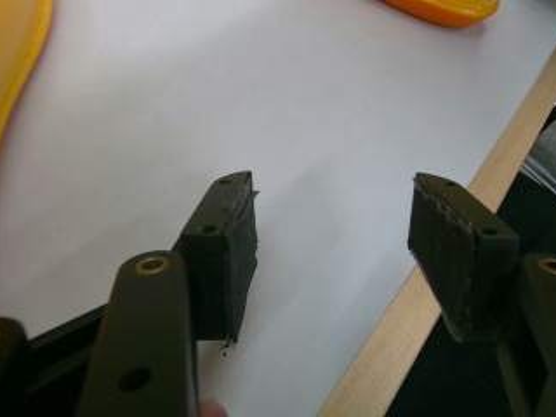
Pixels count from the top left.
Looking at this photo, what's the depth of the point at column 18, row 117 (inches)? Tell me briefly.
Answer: Approximately 5.2 inches.
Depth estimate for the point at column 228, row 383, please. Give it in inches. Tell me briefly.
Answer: It's roughly 4.5 inches from the lens.
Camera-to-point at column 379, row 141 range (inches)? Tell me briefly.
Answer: It's roughly 6.7 inches from the lens.
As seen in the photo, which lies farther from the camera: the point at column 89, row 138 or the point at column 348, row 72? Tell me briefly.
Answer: That's the point at column 348, row 72.
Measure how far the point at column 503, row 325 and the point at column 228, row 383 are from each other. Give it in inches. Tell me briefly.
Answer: Approximately 3.1 inches.
